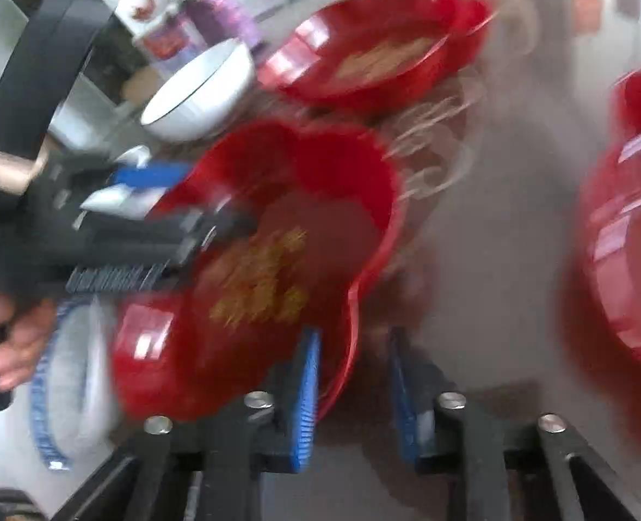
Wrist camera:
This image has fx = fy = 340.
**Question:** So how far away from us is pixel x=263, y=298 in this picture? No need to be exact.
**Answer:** 18 cm

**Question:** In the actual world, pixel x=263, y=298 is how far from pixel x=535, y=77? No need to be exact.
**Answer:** 22 cm

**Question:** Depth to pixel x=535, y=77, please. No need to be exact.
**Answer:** 16 cm

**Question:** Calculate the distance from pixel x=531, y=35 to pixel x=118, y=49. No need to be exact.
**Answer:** 348 cm

